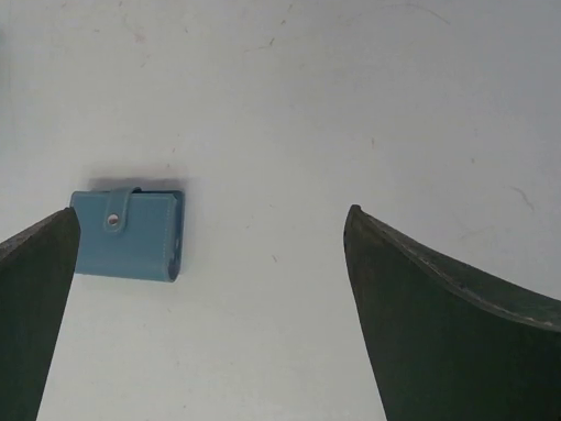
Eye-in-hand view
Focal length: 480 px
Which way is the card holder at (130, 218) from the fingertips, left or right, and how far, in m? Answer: Left: 0.068 metres
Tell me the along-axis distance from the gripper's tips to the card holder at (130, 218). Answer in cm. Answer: 13.6 centimetres
